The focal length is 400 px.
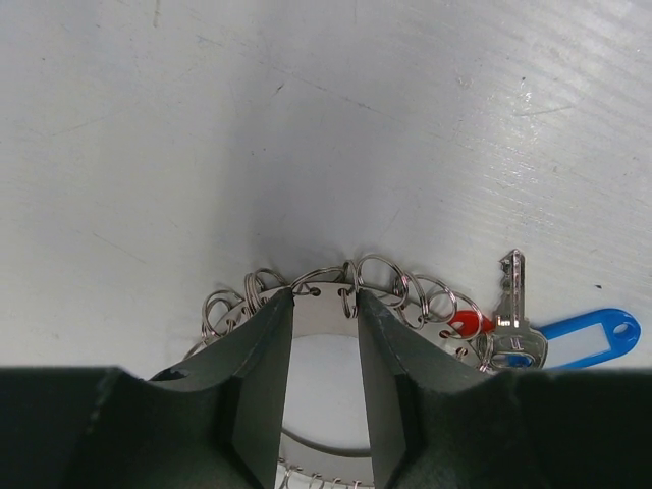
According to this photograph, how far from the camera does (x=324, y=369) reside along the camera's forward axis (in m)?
0.185

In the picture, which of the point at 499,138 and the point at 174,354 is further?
the point at 174,354

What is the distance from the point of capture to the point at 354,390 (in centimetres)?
19.0

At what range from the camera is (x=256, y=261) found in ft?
0.527

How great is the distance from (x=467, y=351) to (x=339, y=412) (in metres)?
0.074

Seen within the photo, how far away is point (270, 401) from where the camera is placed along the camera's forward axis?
4.19 inches

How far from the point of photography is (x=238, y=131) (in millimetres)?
135

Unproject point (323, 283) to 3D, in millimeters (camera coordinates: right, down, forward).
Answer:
(-2, 13, 160)

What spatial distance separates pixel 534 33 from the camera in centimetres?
10.9

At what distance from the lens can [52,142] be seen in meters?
0.147

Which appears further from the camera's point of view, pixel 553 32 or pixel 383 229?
pixel 383 229

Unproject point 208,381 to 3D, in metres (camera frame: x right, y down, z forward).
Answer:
(-0.020, 0.022, 0.067)

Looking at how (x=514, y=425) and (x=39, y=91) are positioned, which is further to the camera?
(x=39, y=91)

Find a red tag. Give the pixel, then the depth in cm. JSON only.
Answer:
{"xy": [467, 324], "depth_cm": 15.8}

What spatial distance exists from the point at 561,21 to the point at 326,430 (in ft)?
0.644

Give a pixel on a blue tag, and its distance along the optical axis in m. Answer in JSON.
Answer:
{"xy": [594, 336], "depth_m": 0.154}

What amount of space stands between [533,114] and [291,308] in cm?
10.5

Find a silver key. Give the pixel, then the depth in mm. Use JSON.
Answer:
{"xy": [514, 306], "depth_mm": 152}

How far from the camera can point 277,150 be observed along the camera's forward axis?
136mm

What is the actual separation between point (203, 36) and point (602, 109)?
121mm
